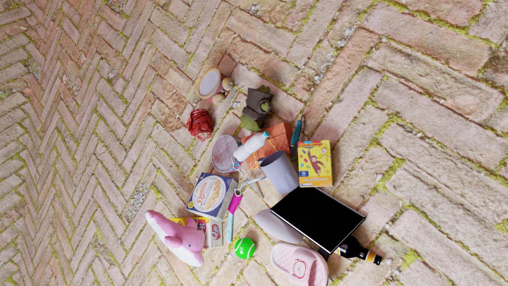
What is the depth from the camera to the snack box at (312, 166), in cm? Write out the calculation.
Edge pixels: (314, 140), (314, 187)
True size across the line of sight ≈ 13.0 cm
Size in the image = 187 − 140 = 47 px
Focal length ≈ 360 px
Depth = focal length × true size / size in the image = 360 × 13.0 / 47 = 99.6 cm
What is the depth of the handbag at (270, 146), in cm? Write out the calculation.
Edge pixels: (242, 143), (290, 124)
True size across the line of sight ≈ 16.4 cm
Size in the image = √((290 − 242)² + (143 − 124)²) = 52 px
Depth = focal length × true size / size in the image = 360 × 16.4 / 52 = 113.5 cm
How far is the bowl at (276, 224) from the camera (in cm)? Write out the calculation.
Edge pixels: (257, 212), (297, 244)
True size across the line of sight ≈ 14.3 cm
Size in the image = √((297 − 257)² + (244 − 212)²) = 51 px
Depth = focal length × true size / size in the image = 360 × 14.3 / 51 = 100.9 cm
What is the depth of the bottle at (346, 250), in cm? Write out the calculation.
Edge pixels: (318, 251), (381, 256)
True size across the line of sight ≈ 16.3 cm
Size in the image = √((381 − 318)² + (256 − 251)²) = 63 px
Depth = focal length × true size / size in the image = 360 × 16.3 / 63 = 93.1 cm
